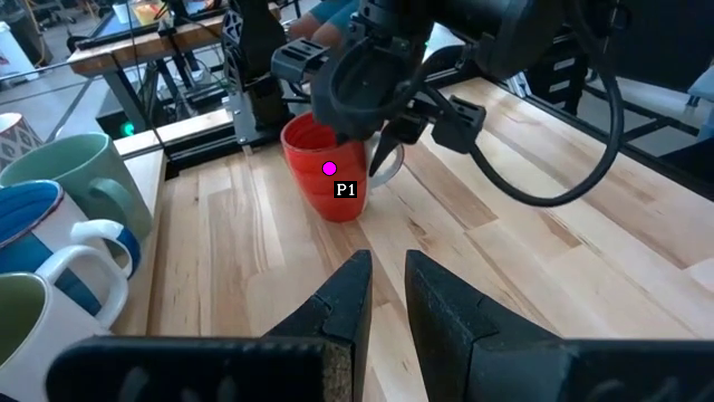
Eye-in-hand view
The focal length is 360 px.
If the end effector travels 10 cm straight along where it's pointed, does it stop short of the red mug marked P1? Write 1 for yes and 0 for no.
1
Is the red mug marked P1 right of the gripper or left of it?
left
